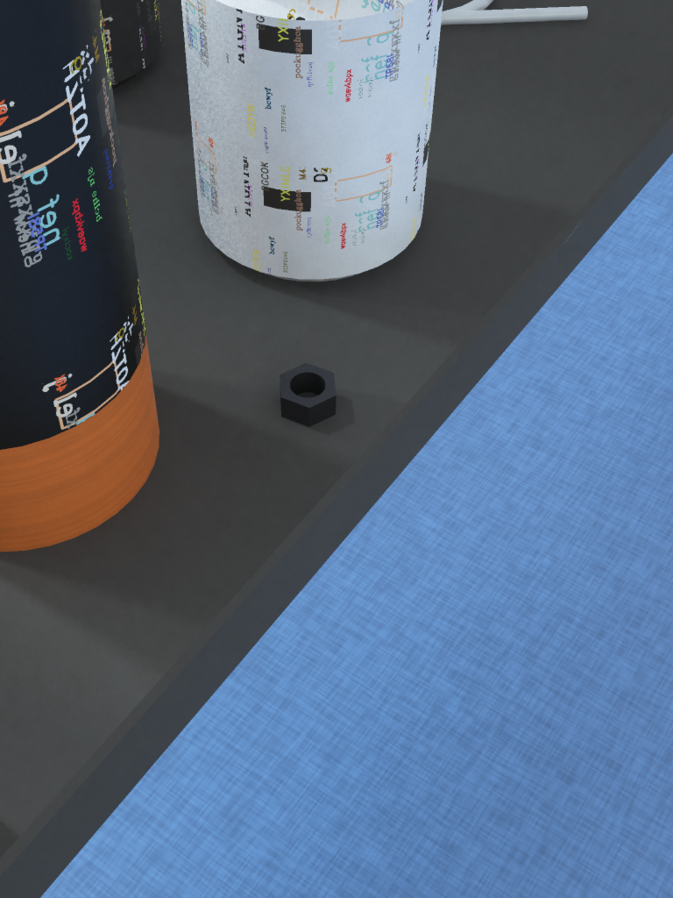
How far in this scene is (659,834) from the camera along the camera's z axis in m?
0.949

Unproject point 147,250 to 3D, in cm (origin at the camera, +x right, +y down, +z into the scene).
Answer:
(-6.4, -6.7, 38.6)

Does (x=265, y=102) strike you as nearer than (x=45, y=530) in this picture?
No

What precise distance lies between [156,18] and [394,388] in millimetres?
204

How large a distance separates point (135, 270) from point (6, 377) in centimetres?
4.5

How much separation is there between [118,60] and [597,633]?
0.789m

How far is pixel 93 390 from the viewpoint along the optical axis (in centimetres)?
27.6

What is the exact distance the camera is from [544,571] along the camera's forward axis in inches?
44.25

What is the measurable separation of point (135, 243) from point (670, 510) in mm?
901

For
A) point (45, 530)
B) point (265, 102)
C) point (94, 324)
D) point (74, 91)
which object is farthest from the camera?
point (265, 102)

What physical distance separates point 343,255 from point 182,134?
108 millimetres

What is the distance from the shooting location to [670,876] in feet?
3.038

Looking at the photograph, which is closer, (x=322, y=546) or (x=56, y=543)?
(x=56, y=543)

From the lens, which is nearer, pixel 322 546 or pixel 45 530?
pixel 45 530

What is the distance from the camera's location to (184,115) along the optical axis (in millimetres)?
441

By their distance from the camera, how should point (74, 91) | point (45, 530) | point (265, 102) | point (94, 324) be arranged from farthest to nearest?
point (265, 102) → point (45, 530) → point (94, 324) → point (74, 91)

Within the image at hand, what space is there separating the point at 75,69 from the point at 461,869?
83.0cm

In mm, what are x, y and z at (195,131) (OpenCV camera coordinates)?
(-44, -99, 356)

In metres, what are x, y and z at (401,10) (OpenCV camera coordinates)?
(0.018, -0.119, 0.310)

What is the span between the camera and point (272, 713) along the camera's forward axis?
1015mm

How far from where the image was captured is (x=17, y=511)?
0.291m

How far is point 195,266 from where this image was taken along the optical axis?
0.381m

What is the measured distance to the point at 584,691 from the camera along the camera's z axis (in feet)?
3.400
